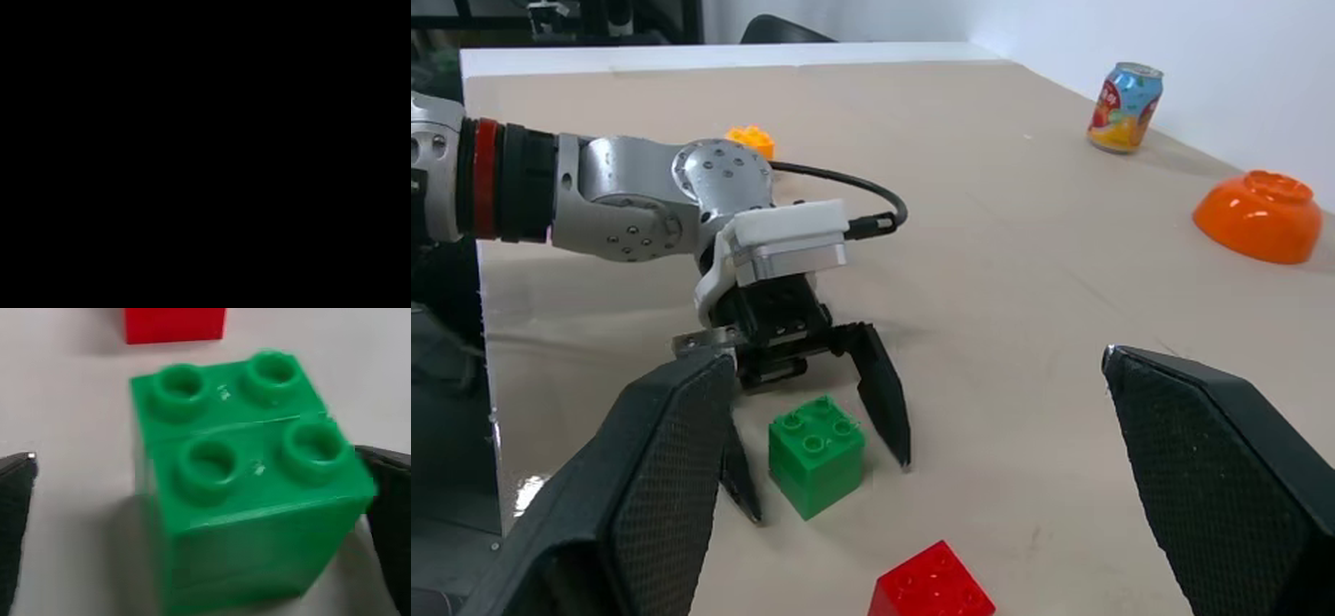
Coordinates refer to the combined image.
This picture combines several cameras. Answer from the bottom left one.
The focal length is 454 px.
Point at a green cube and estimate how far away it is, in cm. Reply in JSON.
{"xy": [245, 475], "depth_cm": 7.1}
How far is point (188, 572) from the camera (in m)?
0.075
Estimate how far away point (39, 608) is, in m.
0.085
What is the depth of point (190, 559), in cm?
7.1
